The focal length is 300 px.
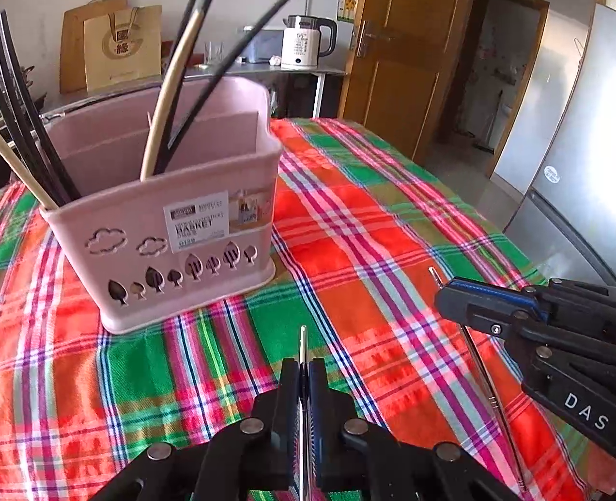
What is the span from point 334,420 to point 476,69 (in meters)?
3.689

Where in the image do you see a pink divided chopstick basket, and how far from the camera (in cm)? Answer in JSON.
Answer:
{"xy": [173, 242], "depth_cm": 16.8}

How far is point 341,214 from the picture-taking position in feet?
1.028

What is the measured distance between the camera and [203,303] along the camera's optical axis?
0.210 metres

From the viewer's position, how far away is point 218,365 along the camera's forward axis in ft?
0.573

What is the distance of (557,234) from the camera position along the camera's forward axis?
2.271ft

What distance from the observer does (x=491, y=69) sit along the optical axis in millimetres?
2556

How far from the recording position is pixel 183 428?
14.1 centimetres

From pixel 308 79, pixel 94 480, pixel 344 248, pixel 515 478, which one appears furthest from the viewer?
pixel 308 79

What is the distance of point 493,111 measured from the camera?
3.011 metres

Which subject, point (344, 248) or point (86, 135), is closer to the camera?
point (86, 135)

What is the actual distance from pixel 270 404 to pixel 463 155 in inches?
130.97

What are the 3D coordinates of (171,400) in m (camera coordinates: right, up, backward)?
(-0.085, -0.090, -0.153)

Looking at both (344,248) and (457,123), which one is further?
(457,123)

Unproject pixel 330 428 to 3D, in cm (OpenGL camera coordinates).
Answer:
(0.7, -5.0, -7.3)

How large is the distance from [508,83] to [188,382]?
424.0 cm

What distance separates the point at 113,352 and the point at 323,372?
155 millimetres

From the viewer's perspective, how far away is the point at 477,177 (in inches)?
94.63

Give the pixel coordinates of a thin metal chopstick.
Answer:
(302, 344)
